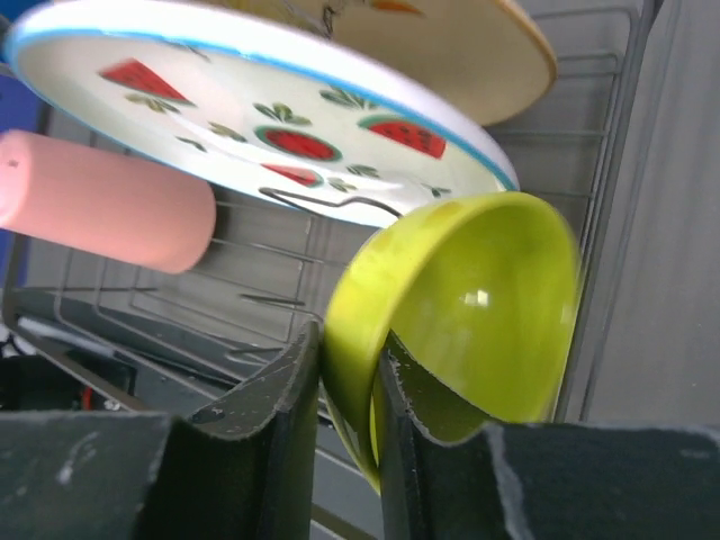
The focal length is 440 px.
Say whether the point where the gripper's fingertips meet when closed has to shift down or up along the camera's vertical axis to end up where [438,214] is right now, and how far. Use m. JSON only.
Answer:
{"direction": "up", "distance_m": 0.037}

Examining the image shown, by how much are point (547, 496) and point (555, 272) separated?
155 millimetres

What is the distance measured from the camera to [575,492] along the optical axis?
1.22 inches

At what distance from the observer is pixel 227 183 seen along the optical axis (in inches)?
11.00

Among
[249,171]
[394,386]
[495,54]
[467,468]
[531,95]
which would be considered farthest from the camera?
[249,171]

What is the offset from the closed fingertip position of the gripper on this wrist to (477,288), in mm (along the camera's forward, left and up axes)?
(33, -52, 14)

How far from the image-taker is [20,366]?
409 mm

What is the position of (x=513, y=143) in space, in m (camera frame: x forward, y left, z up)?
(0.256, -0.089, 0.076)

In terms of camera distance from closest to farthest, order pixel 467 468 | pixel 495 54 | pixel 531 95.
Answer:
pixel 467 468
pixel 495 54
pixel 531 95

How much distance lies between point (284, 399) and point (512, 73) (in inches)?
6.19

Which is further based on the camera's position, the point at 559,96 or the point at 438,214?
the point at 559,96

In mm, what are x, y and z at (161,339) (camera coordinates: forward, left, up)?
(417, 189, -62)

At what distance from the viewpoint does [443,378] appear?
7.12 inches

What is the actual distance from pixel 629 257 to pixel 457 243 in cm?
11.2

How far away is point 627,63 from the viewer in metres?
0.228

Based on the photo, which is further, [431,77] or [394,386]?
[431,77]

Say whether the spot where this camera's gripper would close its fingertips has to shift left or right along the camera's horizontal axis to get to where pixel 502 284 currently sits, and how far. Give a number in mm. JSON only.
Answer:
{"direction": "right", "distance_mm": 62}

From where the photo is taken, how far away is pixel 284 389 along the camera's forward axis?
0.089 m

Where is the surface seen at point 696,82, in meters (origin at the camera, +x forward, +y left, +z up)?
(0.211, -0.163, 0.093)

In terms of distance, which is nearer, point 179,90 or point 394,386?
point 394,386

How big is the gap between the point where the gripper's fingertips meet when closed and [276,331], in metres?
0.198

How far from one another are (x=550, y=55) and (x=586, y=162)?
0.334 ft

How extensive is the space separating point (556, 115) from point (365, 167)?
0.382ft

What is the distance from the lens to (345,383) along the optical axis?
117 mm

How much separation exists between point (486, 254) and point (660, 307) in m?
0.105

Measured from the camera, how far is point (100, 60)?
5.72 inches

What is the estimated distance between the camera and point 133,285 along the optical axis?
0.443 metres
